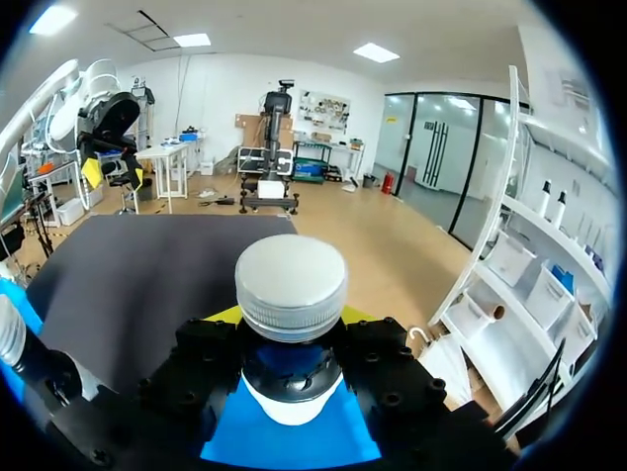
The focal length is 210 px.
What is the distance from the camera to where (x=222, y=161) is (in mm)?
3434

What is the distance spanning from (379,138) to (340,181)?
1503mm

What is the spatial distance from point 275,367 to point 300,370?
11 mm

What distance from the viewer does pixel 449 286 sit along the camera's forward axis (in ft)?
5.51

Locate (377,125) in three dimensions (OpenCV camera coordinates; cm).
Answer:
(148.5, -248.5, 413.1)

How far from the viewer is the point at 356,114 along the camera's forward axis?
3.90 metres

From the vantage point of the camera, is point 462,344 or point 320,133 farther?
point 320,133

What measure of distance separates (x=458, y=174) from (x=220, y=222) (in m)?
3.38

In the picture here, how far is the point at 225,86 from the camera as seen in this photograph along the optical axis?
2878 mm

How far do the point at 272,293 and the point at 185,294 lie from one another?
12.09 inches

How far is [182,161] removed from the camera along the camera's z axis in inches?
86.58

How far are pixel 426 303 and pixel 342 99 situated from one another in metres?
4.02

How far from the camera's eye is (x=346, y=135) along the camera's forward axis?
161.02 inches

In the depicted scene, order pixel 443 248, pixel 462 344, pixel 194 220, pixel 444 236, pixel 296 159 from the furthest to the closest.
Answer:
pixel 296 159 > pixel 444 236 > pixel 443 248 > pixel 462 344 > pixel 194 220

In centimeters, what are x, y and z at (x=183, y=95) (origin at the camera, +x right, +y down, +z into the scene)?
(-237.8, -260.7, 266.9)

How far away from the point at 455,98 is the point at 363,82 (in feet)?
6.79

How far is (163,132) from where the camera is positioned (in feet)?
9.43

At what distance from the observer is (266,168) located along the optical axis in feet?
7.57

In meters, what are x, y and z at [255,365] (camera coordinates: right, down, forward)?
(-0.026, 0.062, 0.082)

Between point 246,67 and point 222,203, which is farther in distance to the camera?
point 246,67

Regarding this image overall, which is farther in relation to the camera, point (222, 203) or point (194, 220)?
point (222, 203)

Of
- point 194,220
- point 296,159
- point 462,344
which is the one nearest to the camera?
point 194,220

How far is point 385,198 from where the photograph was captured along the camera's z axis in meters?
3.75
